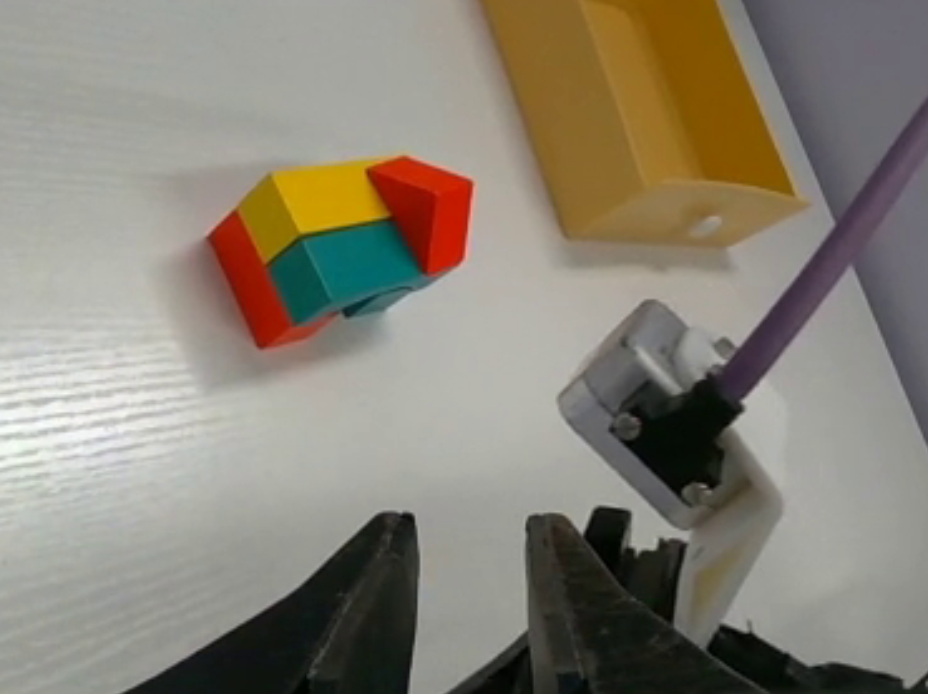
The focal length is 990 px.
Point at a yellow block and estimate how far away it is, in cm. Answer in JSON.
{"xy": [292, 204], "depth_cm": 34.3}
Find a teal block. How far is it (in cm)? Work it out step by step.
Pixel: (343, 267)
Edge pixels: (335, 230), (358, 302)
Apparent size = √((358 - 335)² + (302 - 230)²) = 76 px
True size ≈ 2.8 cm
Distance = focal length × true size / apparent size = 990 × 2.8 / 76 = 36.5 cm
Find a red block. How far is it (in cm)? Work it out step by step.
Pixel: (428, 199)
Edge pixels: (407, 157), (464, 258)
Apparent size = √((464 - 407)² + (258 - 157)²) = 116 px
True size ≈ 4.5 cm
Distance = focal length × true size / apparent size = 990 × 4.5 / 116 = 38.4 cm
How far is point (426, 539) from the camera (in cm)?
39.3
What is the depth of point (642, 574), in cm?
23.1
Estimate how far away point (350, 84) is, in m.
0.47
